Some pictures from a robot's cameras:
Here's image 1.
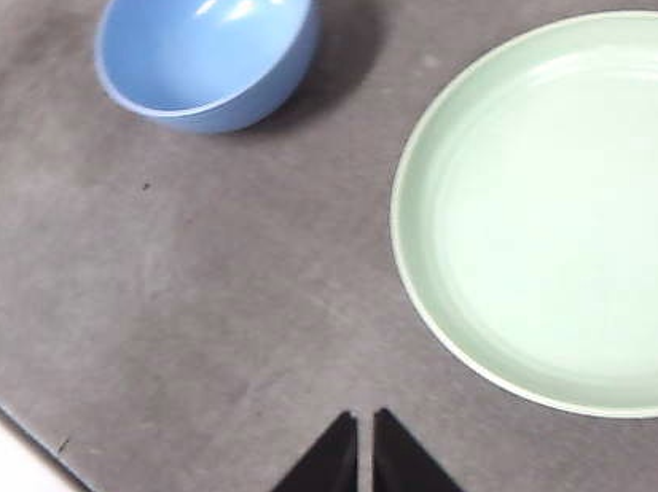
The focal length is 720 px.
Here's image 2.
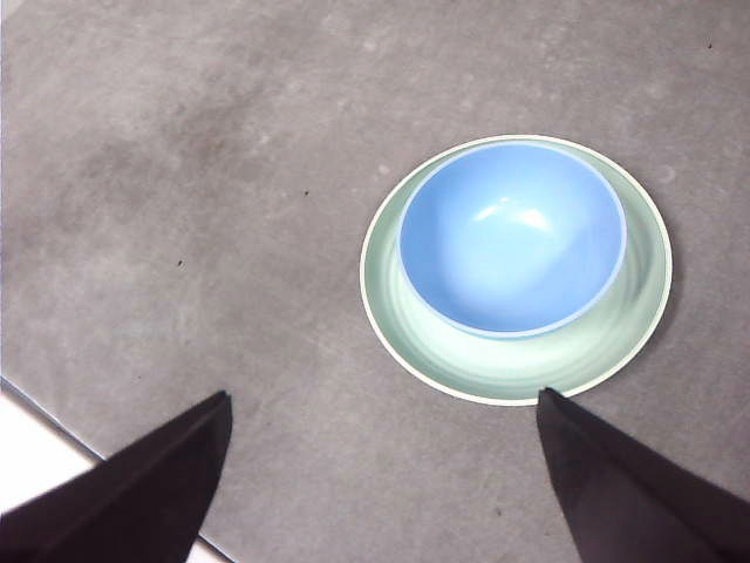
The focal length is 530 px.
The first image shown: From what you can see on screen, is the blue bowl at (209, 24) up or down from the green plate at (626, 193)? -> up
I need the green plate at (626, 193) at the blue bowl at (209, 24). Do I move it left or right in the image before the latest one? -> left
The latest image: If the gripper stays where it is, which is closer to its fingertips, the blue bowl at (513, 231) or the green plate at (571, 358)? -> the green plate
